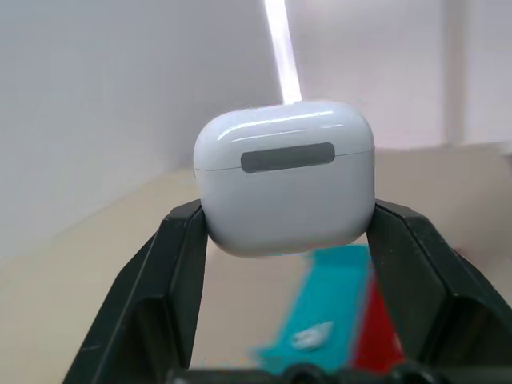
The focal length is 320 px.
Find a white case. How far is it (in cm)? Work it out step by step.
Position in the image: (285, 171)
Edges: (200, 190), (373, 167)
Size in pixels = √((373 − 200)² + (190 − 167)²) = 175 px
Physical size ≈ 4.7 cm
Distance from the camera = focal length × physical size ÷ size in pixels = 320 × 4.7 ÷ 175 = 8.6 cm
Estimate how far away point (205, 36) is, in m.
0.88
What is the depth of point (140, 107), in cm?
86.1
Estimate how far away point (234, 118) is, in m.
0.08
